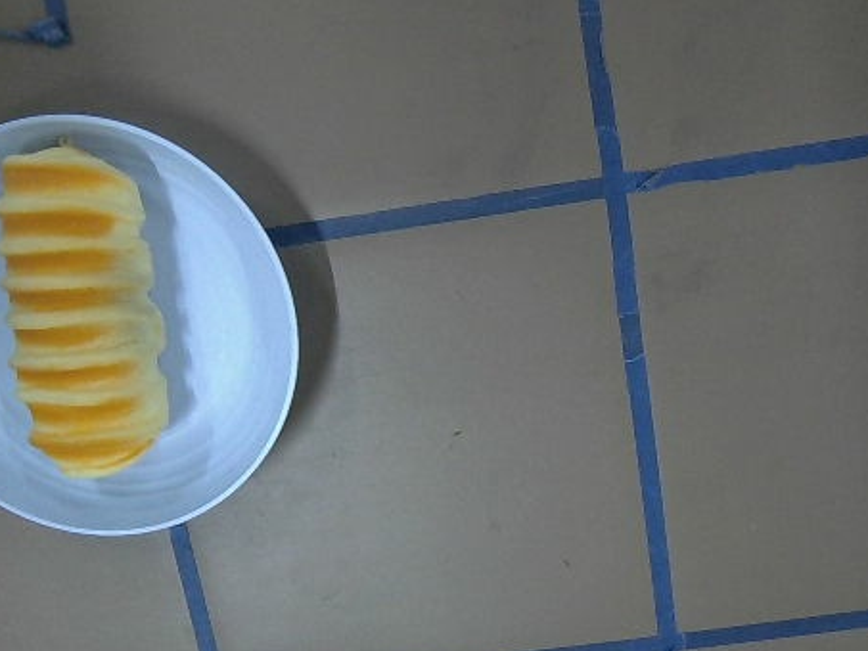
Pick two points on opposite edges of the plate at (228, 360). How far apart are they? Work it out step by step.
True size ≈ 20.0 cm
Edge pixels: (107, 119), (107, 535)
Apparent size = 535 − 119 = 416 px
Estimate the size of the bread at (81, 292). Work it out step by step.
True size ≈ 15.2 cm
Edge pixels: (64, 145), (103, 476)
Apparent size = √((103 − 64)² + (476 − 145)²) = 333 px
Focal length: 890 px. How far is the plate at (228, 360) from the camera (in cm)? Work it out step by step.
Distance from the camera = focal length × true size / apparent size = 890 × 20.0 / 416 = 42.8 cm
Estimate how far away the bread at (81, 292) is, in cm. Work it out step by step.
Distance from the camera = focal length × true size / apparent size = 890 × 15.2 / 333 = 40.6 cm
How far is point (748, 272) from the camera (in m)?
0.430
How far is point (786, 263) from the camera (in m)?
0.428
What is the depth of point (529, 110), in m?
0.416
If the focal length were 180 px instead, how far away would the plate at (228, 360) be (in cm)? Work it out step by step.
Distance from the camera = focal length × true size / apparent size = 180 × 20.0 / 416 = 8.7 cm
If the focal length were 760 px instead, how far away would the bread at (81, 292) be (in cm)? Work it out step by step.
Distance from the camera = focal length × true size / apparent size = 760 × 15.2 / 333 = 34.7 cm
